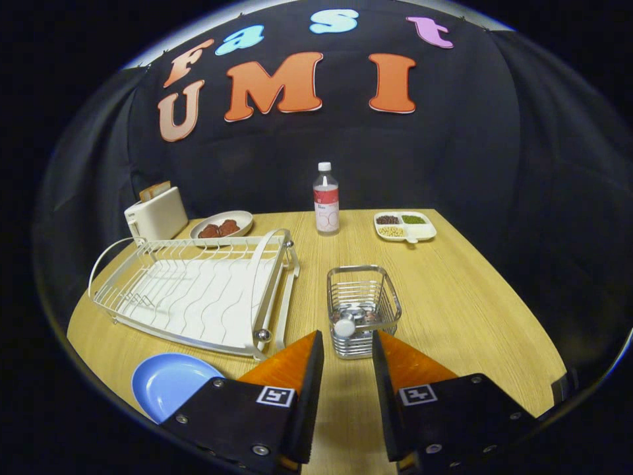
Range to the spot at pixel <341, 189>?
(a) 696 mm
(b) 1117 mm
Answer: a
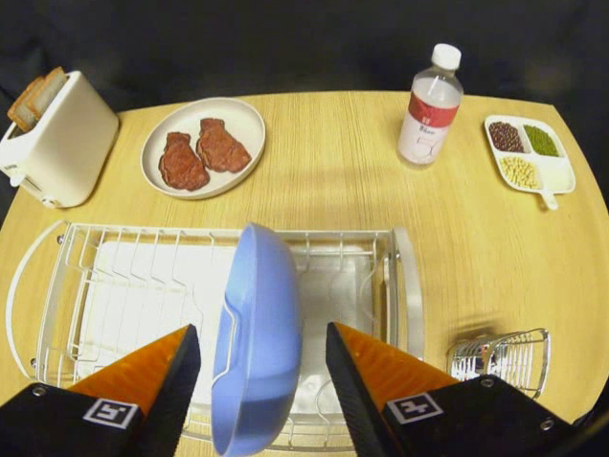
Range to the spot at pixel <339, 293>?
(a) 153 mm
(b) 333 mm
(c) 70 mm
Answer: b
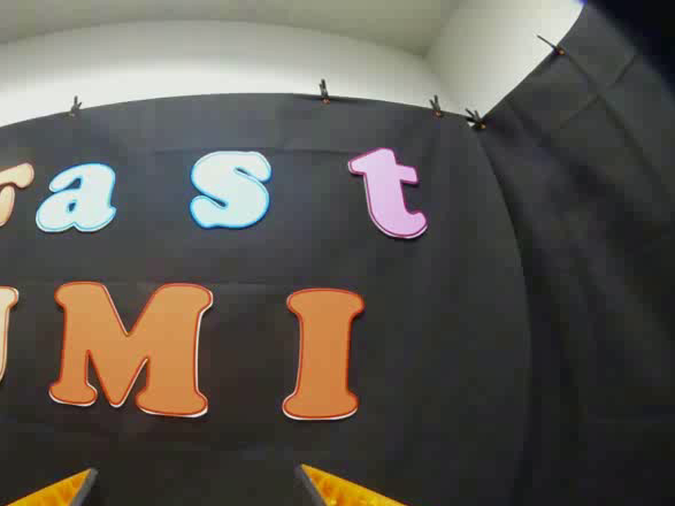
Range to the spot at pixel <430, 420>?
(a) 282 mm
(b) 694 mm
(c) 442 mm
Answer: b
